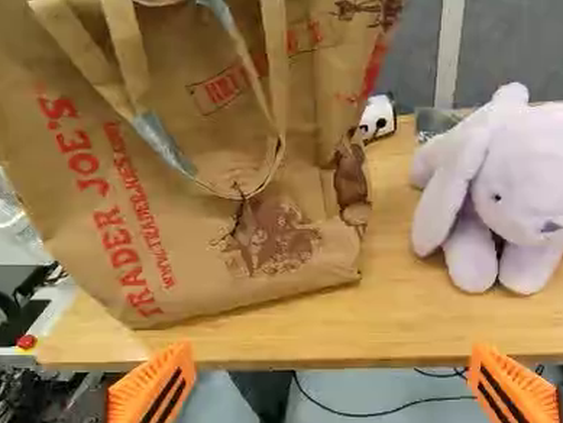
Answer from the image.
[INFO] the brown paper bag at (171,155) to the wooden table at (416,335) straight line: 29 centimetres.
[INFO] depth to the brown paper bag at (171,155): 34 centimetres.
[INFO] farther item, the surface at (12,277) vs the wooden table at (416,335): The surface at (12,277).
[INFO] deeper of the surface at (175,145) and the surface at (540,55): The surface at (540,55).
[INFO] the surface at (475,225) range from camera: 35 centimetres.
[INFO] distance the surface at (15,409) to the surface at (555,271): 97 centimetres.
[INFO] the surface at (15,409) camera depth: 71 centimetres.
